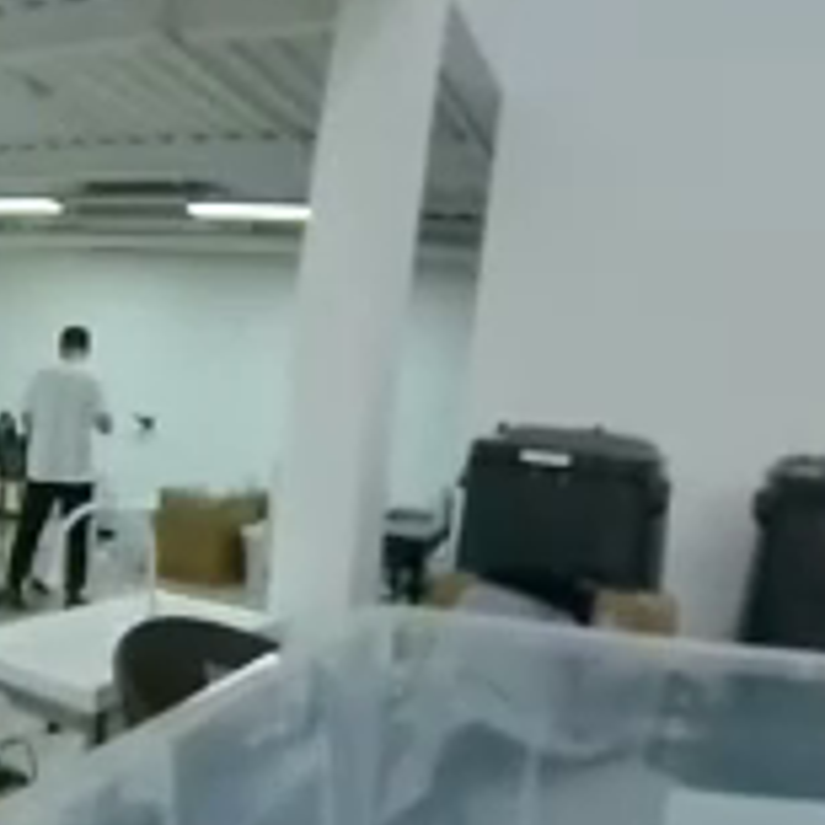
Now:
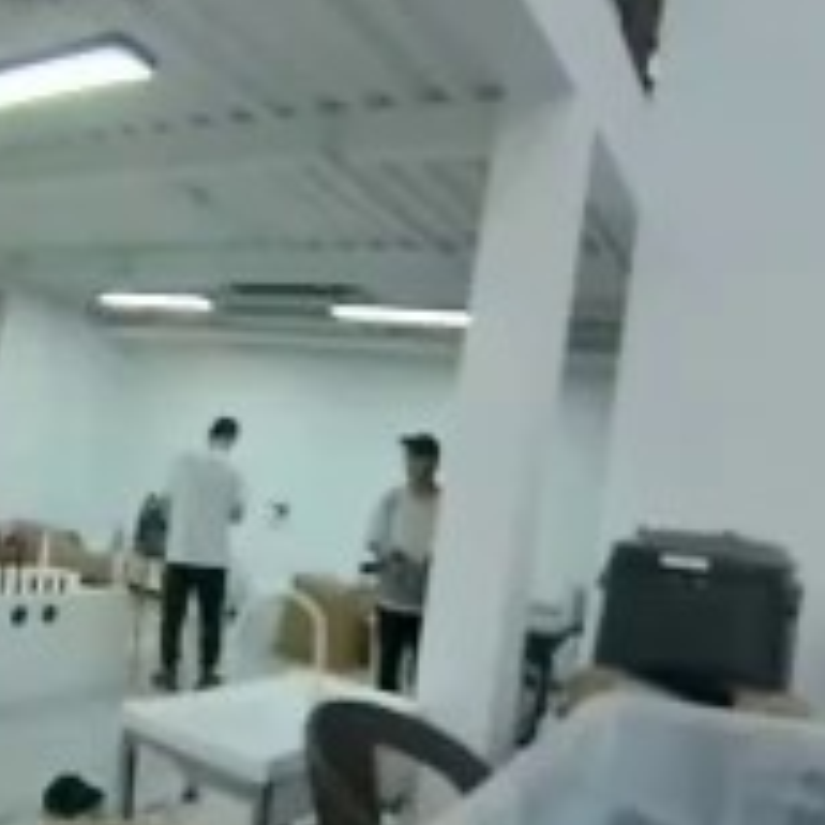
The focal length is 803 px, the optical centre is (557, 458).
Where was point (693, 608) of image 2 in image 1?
[557, 506]
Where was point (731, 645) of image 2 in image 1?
[596, 545]
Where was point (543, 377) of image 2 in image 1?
[394, 266]
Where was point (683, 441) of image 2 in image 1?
[547, 329]
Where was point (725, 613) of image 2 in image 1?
[590, 511]
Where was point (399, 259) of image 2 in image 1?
[254, 150]
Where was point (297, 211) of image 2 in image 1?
[142, 100]
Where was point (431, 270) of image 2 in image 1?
[288, 161]
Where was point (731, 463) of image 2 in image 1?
[596, 350]
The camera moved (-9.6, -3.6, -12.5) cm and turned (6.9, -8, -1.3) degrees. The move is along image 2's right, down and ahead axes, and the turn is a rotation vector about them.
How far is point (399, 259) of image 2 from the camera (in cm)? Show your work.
Match in image 1: (254, 150)
Lens distortion: too large to triangulate
Depth ≈ 490.0 cm
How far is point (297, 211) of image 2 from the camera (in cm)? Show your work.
Match in image 1: (142, 100)
Lens distortion: too large to triangulate
Depth ≈ 446.4 cm
